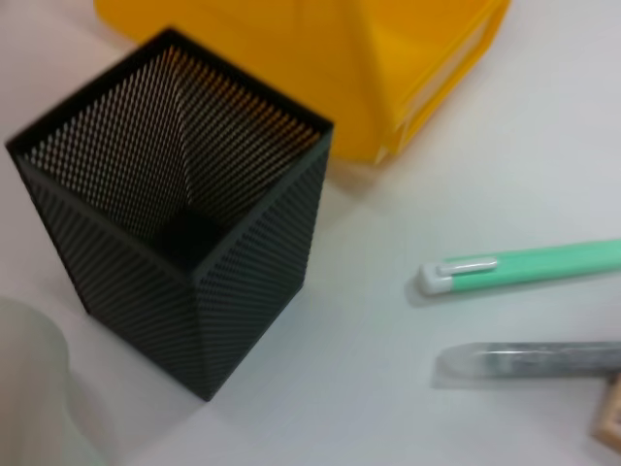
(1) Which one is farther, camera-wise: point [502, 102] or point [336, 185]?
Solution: Point [502, 102]
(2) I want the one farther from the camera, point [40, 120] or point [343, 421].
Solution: Point [343, 421]
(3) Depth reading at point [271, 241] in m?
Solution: Approx. 0.206 m
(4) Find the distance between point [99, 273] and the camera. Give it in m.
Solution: Approx. 0.212 m
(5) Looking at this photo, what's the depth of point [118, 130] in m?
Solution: Approx. 0.219 m
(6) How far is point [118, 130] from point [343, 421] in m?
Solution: Approx. 0.149 m
